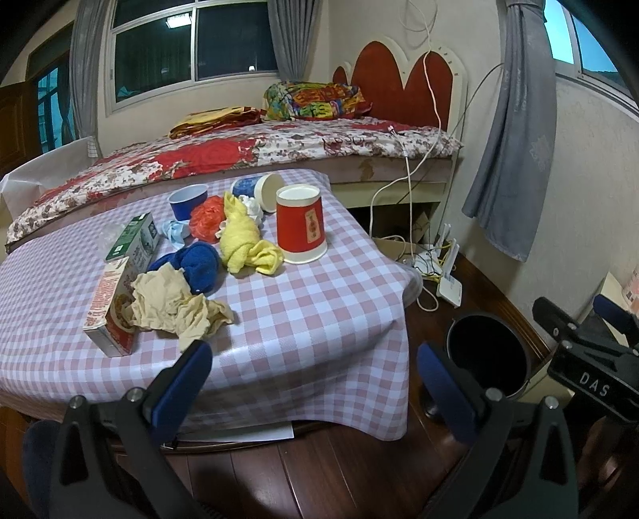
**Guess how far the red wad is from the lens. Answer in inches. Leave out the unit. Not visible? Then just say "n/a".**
13.4

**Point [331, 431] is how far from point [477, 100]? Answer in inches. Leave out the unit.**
49.2

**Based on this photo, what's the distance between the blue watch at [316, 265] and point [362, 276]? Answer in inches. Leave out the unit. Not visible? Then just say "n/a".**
n/a

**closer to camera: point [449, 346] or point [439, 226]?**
point [449, 346]

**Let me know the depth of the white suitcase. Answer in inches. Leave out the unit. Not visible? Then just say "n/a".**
n/a

